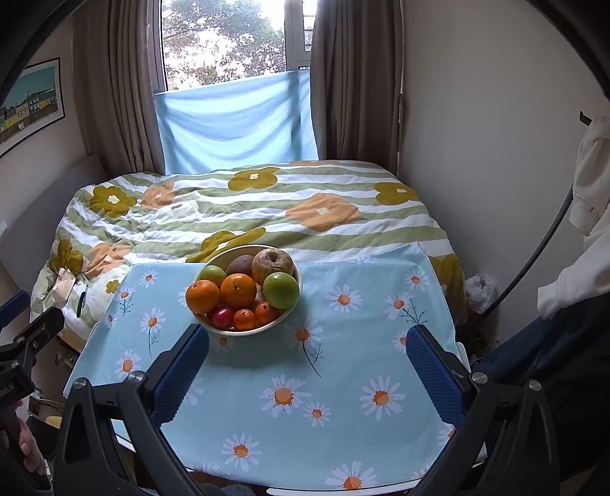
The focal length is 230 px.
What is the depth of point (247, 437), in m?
0.236
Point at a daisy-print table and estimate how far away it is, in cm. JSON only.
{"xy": [343, 343], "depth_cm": 34.1}
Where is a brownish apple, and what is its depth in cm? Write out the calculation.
Position in the image: (273, 263)
Opposite edges: (251, 271), (291, 258)
Span in pixels = √((291 - 251)² + (271 - 258)²) = 42 px
Real span ≈ 6.9 cm
Depth = focal length × real span / span in pixels = 230 × 6.9 / 42 = 37.8 cm
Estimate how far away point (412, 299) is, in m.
0.393
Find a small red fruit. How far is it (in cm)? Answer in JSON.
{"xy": [223, 318], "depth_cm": 33.3}
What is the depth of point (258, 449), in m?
0.224
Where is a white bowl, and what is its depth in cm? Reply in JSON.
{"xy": [244, 331], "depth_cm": 32.3}
